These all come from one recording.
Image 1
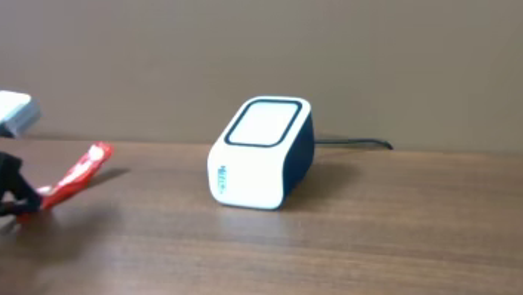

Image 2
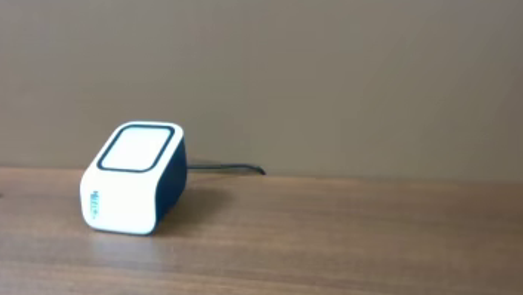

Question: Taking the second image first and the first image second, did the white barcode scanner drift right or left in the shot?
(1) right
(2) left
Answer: 1

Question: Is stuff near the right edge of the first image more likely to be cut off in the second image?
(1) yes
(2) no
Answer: 2

